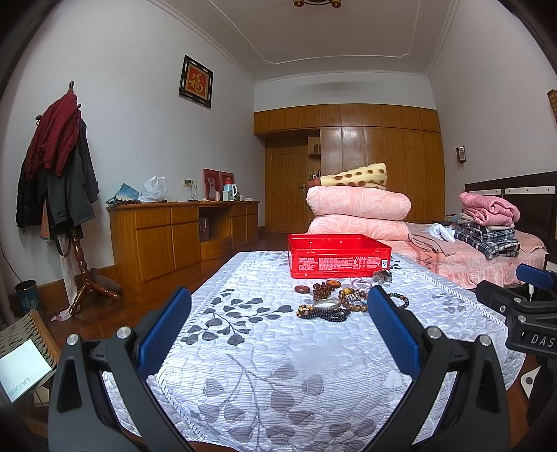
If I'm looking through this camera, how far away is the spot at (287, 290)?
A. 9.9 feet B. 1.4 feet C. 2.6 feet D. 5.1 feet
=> B. 1.4 feet
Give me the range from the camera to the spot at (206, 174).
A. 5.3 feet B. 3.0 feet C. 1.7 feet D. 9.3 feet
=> D. 9.3 feet
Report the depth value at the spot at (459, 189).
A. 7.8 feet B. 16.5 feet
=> A. 7.8 feet
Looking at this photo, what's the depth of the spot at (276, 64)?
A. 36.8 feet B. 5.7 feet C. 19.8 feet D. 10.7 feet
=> D. 10.7 feet
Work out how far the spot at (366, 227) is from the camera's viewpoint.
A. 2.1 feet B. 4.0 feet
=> B. 4.0 feet
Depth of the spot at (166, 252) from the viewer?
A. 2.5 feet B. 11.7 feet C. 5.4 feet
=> C. 5.4 feet
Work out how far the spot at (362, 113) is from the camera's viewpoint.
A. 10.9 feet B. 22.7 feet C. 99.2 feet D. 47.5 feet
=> A. 10.9 feet
